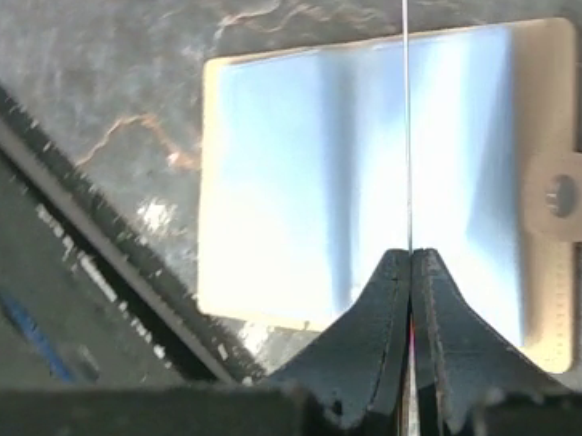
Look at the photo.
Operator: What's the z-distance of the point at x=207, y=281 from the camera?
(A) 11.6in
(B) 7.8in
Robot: A
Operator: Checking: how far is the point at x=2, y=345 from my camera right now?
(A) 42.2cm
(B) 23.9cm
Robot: A
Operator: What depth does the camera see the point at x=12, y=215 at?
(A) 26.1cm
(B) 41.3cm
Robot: B
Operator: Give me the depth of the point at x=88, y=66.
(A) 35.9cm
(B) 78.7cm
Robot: A
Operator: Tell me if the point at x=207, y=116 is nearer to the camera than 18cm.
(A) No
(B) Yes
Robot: A
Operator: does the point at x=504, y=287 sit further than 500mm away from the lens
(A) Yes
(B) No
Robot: B
